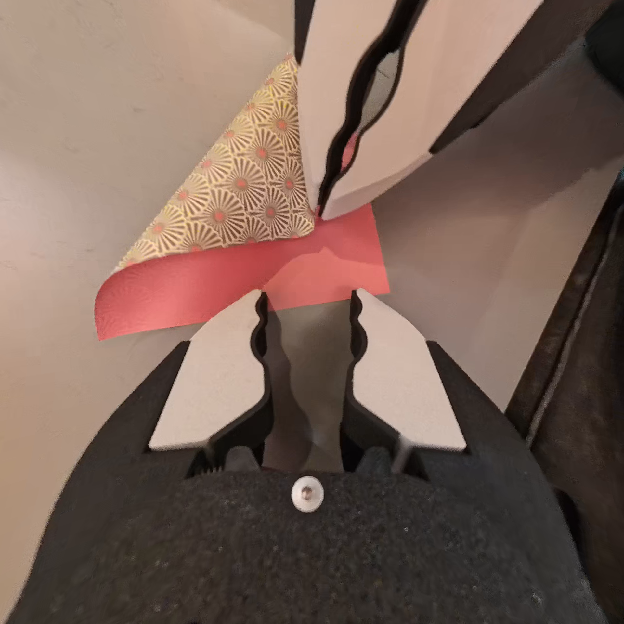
The spot at pixel (76, 140) nearer to the lens than the spot at pixel (266, 465)? -> No.
Where along the depth axis is the spot at pixel (574, 460), counting from the camera? -> Around 15.3 centimeters.
Farther one, the spot at pixel (9, 38) or the spot at pixel (476, 410)? -> The spot at pixel (9, 38).
I want to know how far the spot at pixel (593, 339) is from the camera. -> Around 17.3 centimeters.
How far off is the spot at pixel (552, 401) from whoever took this picture? -> Around 16.5 centimeters.
